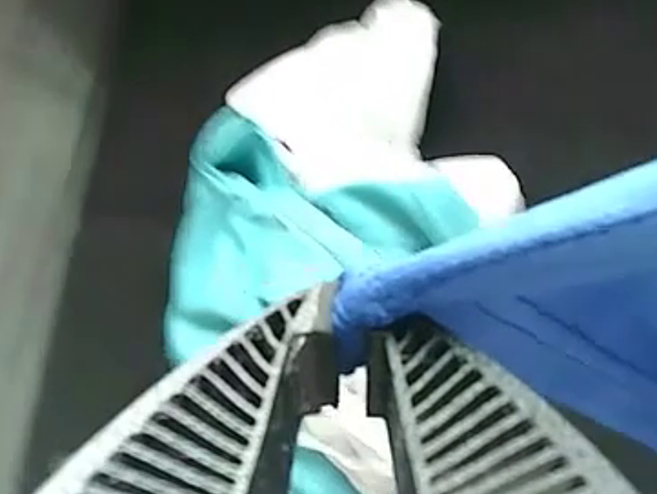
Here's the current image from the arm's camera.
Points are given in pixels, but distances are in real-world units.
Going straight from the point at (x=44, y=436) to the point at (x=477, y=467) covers 51.6cm.
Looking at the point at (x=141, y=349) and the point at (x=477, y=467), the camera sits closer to the point at (x=477, y=467).
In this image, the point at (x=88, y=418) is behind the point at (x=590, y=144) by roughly 12.6cm.
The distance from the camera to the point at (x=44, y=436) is 55.9cm.
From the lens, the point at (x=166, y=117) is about 61.2cm away.
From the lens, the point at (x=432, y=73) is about 49.1cm away.
